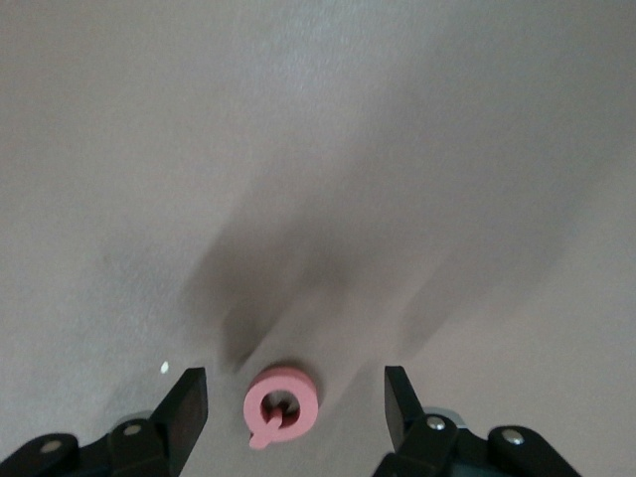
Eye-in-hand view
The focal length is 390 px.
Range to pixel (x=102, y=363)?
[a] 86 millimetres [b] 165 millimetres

[b]

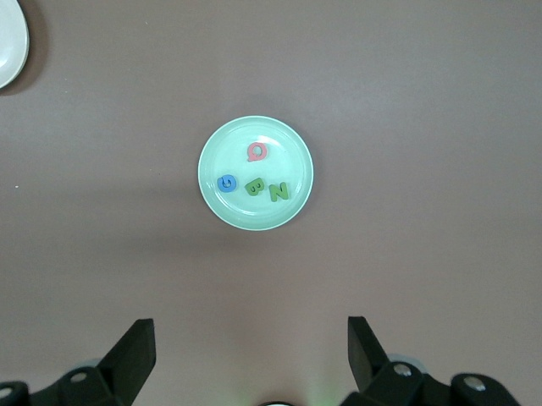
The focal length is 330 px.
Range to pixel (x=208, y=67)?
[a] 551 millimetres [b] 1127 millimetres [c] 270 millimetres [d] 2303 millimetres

[a]

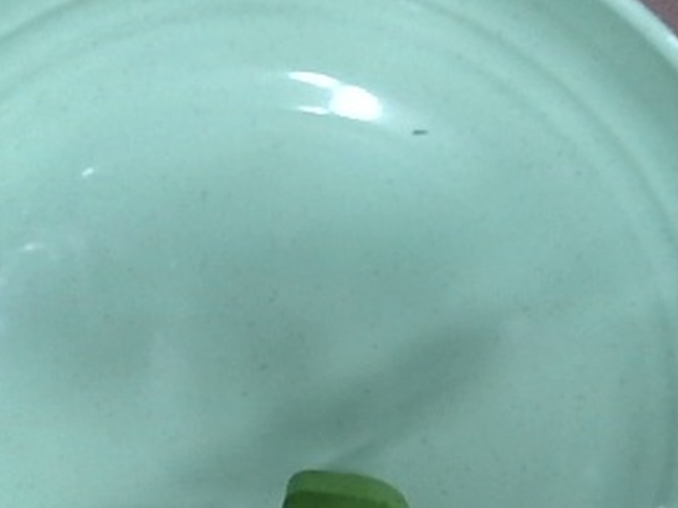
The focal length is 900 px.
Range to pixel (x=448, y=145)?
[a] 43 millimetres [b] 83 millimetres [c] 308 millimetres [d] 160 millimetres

[d]

